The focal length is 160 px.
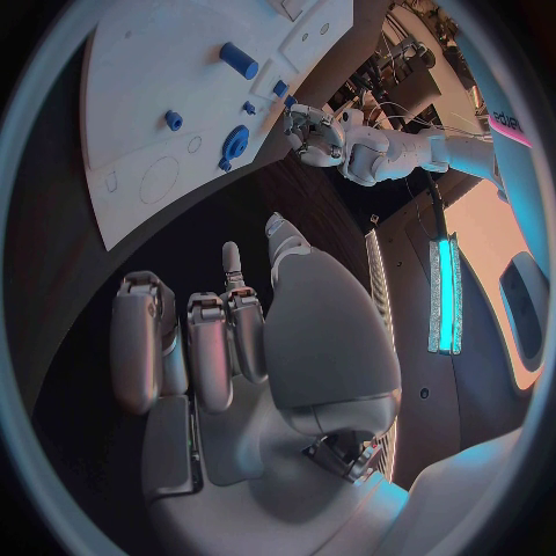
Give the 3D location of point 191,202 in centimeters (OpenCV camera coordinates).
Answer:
(-18.2, -13.4, 30.2)

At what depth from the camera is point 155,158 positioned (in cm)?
12.7

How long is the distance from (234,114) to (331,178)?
2673mm

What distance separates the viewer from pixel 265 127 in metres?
0.303

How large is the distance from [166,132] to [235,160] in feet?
0.723

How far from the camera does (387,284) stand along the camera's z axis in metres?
1.617

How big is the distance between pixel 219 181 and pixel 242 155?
0.252 feet

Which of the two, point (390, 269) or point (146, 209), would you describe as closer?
point (146, 209)

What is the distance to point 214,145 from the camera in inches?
8.33

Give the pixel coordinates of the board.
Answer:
[151, 104]

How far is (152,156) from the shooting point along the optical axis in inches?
4.79

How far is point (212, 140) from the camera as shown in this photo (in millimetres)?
197

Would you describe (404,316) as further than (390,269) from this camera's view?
No

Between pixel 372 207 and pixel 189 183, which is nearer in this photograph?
pixel 189 183

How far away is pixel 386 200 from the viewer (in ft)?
7.161

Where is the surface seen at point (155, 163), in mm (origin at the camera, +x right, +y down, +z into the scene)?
(-139, -107, 133)

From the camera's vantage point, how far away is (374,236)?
237.2 centimetres

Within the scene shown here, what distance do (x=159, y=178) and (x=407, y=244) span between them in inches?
96.03
